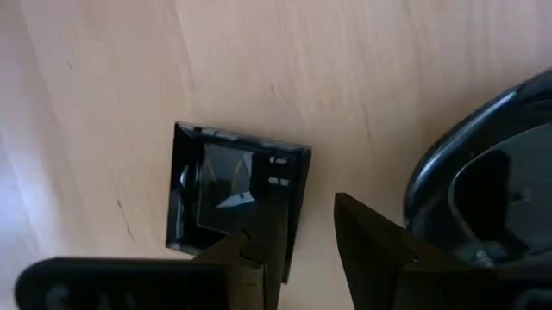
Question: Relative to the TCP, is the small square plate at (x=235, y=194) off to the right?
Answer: No

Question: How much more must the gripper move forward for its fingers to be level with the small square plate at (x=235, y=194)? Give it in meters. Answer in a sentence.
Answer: Along where the gripper points, the separation between its tips and the small square plate at (x=235, y=194) is 0.023 meters.

